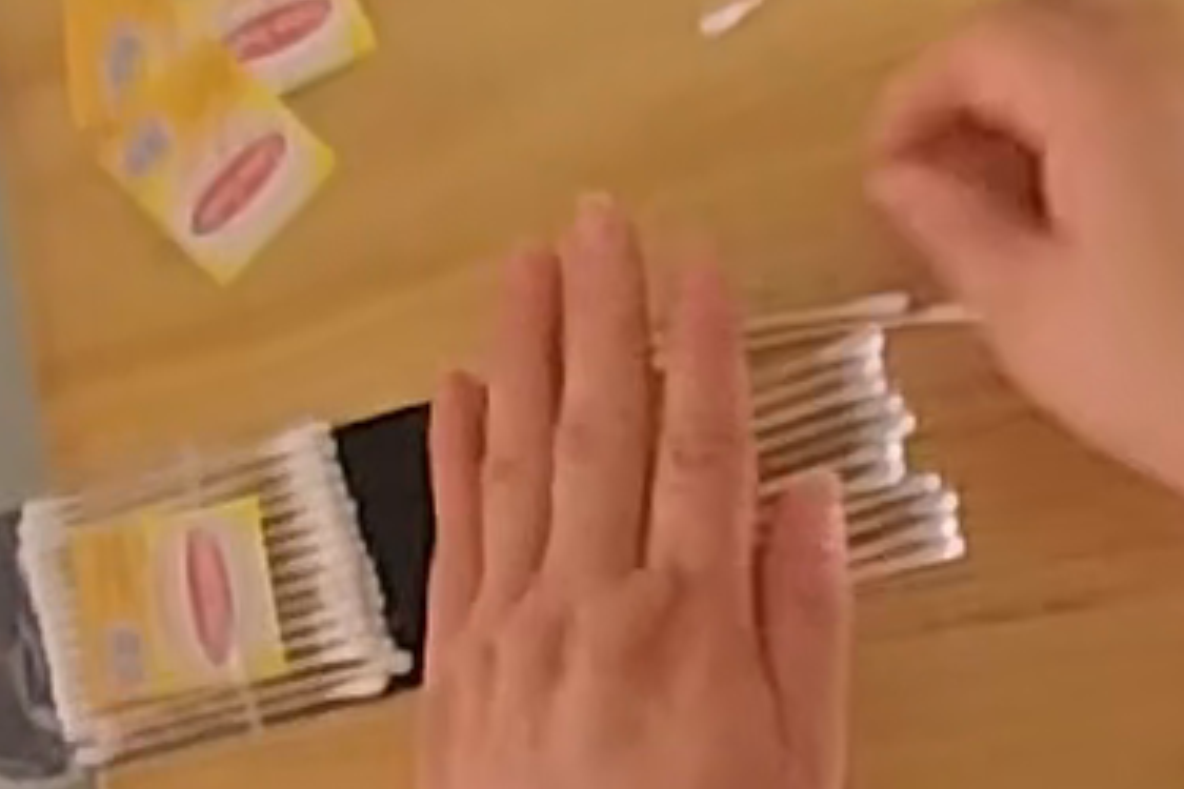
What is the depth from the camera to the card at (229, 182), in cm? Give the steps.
Edges: (147, 87), (285, 233)
Real size parallel to the image plane ≈ 4.6 cm
Size in the image = √((285 - 147)² + (233 - 87)²) = 201 px
Focal length ≈ 2250 px
Depth = focal length · real size / size in the image = 2250 · 4.6 / 201 = 51.5 cm
